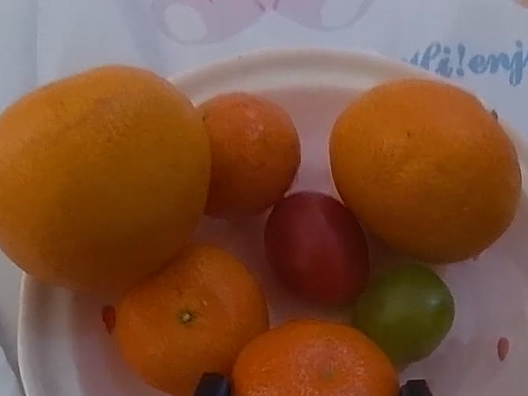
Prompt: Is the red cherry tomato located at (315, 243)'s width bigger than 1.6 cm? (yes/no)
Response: yes

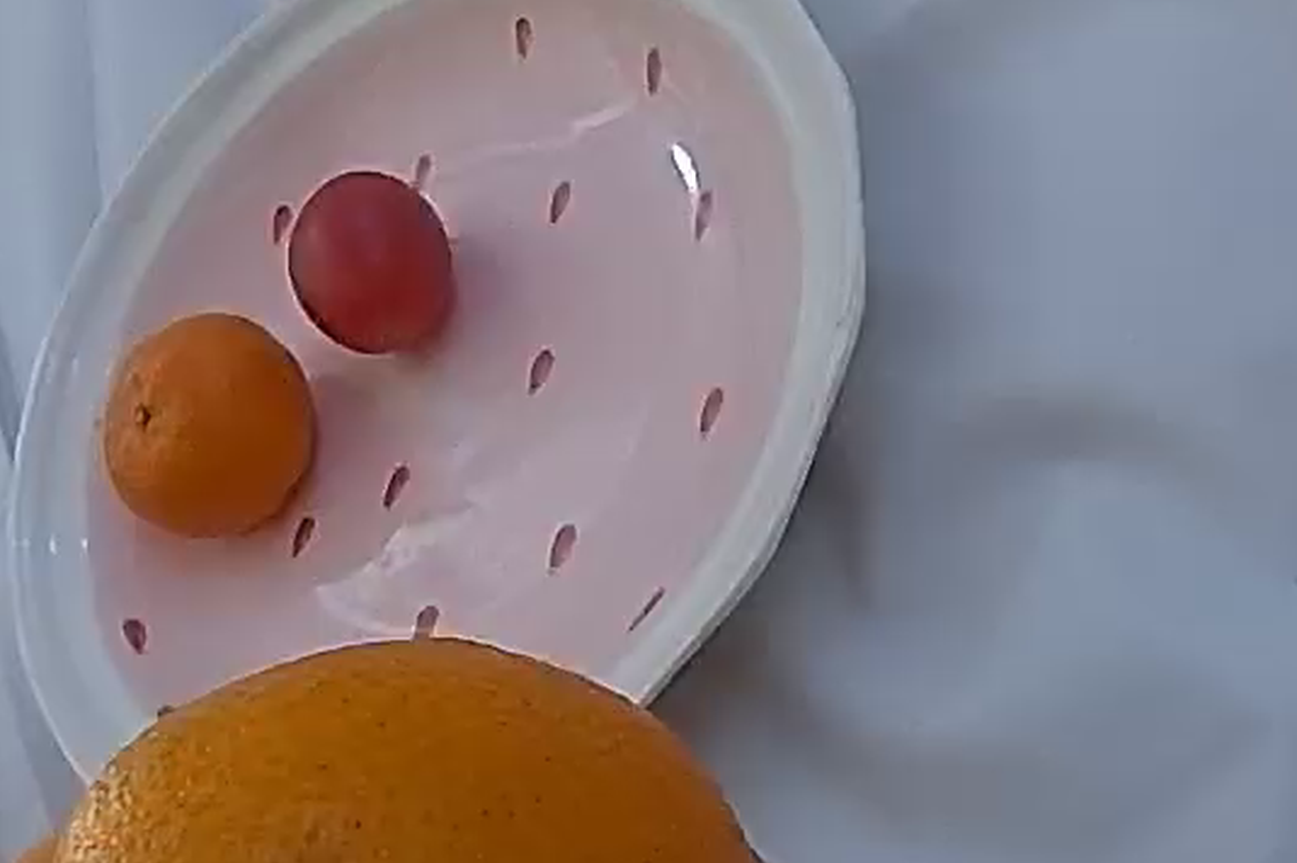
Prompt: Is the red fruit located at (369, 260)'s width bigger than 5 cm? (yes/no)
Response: no

